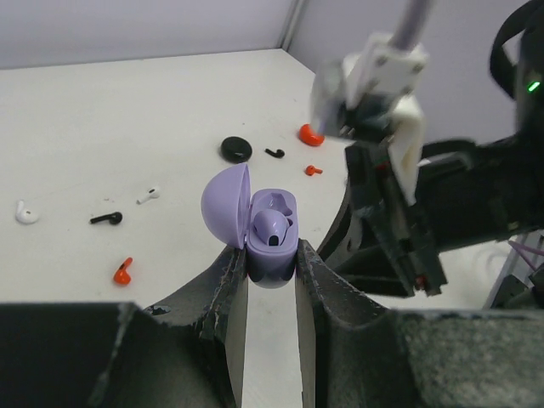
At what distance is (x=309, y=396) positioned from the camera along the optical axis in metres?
0.087

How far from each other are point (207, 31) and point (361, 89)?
698 millimetres

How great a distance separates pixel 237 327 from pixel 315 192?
438 millimetres

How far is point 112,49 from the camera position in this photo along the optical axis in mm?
603

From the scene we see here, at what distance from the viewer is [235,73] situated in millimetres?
704

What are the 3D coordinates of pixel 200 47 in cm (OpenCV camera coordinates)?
(-16.0, -35.6, 73.6)

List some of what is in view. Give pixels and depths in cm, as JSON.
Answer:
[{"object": "lavender charging case", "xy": [272, 248], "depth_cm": 12.6}]

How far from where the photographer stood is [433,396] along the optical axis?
1.14 inches

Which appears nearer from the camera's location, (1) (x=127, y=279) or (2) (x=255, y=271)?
(2) (x=255, y=271)

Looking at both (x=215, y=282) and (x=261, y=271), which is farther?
(x=261, y=271)

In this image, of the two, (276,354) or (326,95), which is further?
(276,354)

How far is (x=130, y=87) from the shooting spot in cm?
55.3

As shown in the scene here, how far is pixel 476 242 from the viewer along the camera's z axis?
0.189 m

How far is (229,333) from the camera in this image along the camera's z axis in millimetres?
85

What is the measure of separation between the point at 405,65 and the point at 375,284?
163 millimetres

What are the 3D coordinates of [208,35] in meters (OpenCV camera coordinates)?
(-0.140, -0.379, 0.729)

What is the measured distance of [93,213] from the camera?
0.375 metres

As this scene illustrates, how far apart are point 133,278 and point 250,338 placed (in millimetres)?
134
